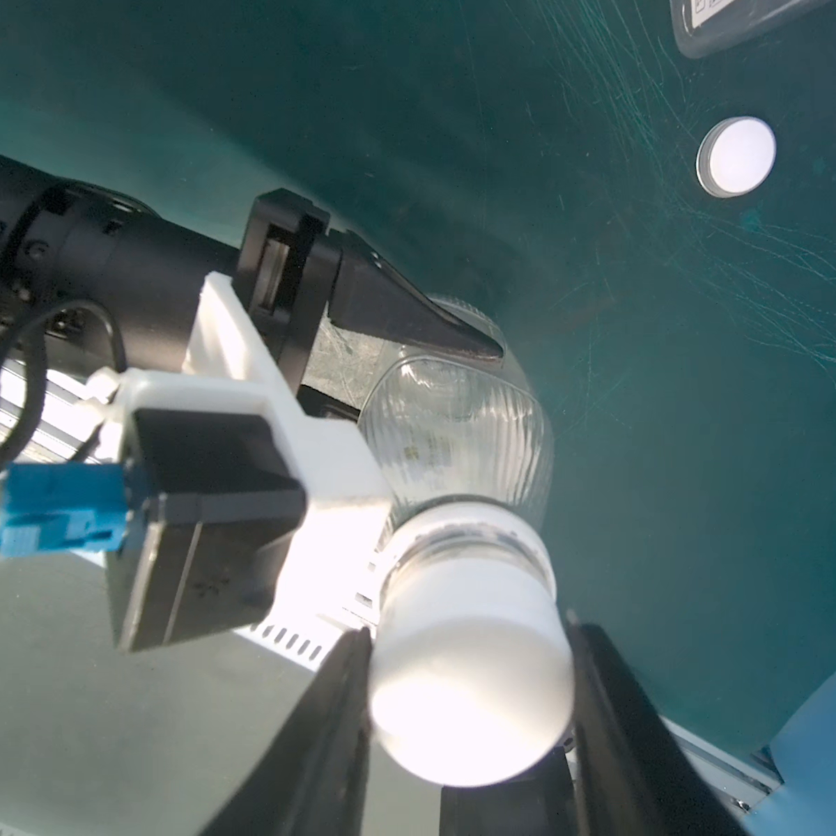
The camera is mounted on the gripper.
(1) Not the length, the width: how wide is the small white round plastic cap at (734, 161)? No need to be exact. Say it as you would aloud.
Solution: Four centimetres
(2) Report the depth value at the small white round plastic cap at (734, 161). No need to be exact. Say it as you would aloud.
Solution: Twenty-eight centimetres
